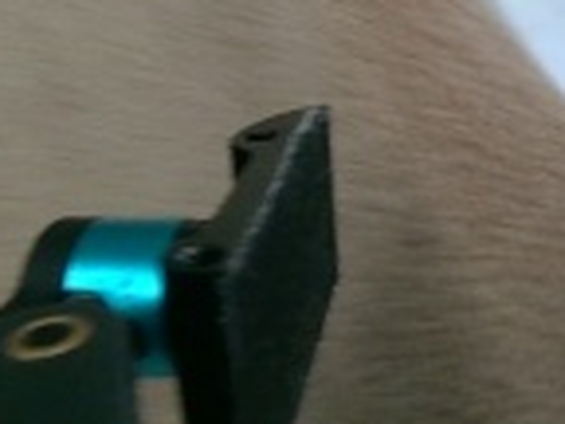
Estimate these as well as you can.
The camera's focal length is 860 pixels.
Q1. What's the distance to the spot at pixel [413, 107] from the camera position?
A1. 0.163 m.

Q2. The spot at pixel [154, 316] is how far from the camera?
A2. 0.079 m.

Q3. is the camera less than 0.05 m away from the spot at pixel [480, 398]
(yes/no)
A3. No.

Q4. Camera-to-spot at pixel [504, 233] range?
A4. 0.144 m.

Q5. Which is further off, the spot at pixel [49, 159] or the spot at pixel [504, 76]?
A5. The spot at pixel [49, 159].

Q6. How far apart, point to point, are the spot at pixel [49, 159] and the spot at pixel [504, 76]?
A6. 0.094 m.

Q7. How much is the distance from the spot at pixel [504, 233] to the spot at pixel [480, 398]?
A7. 0.031 m.

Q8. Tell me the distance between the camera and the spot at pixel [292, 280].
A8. 0.089 m.

